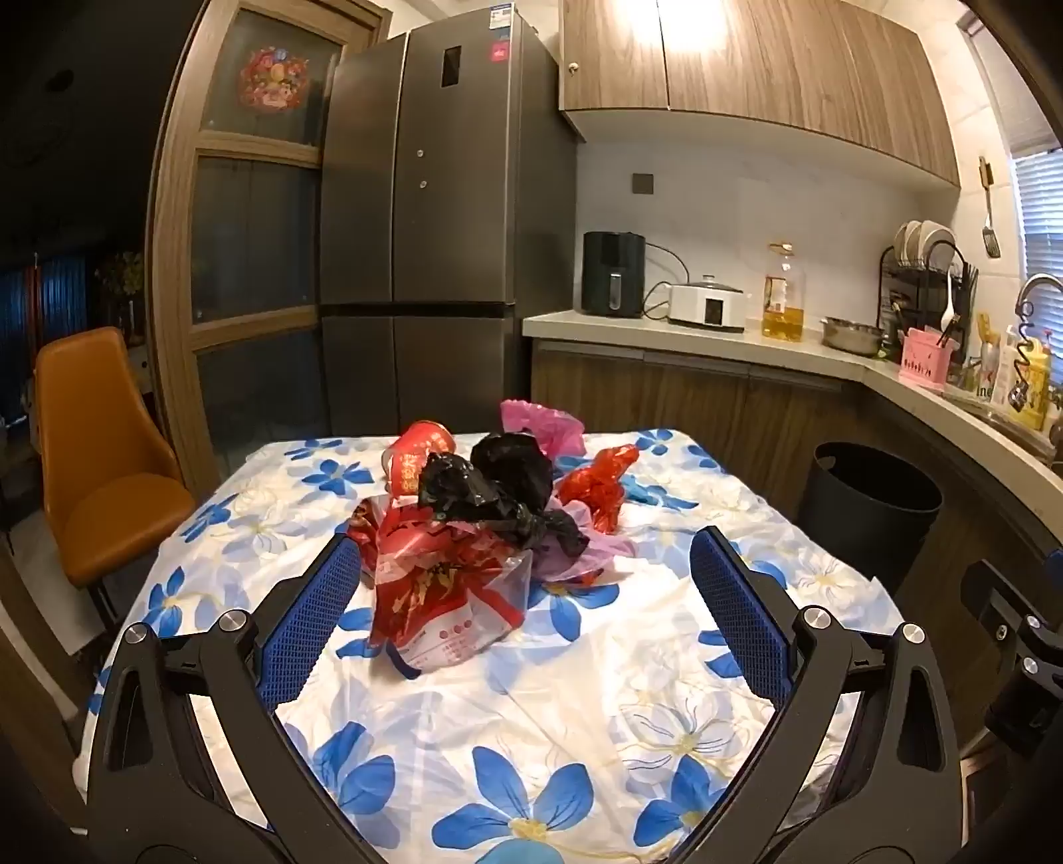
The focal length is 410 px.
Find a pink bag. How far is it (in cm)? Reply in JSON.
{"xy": [559, 433], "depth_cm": 53.8}
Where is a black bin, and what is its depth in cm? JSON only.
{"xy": [869, 505], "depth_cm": 33.2}
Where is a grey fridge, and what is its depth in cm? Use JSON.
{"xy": [448, 235], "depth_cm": 98.6}
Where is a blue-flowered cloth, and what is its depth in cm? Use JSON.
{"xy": [596, 730], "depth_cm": 20.9}
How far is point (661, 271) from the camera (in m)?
1.436
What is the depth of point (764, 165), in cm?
115.3
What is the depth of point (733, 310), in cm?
114.3
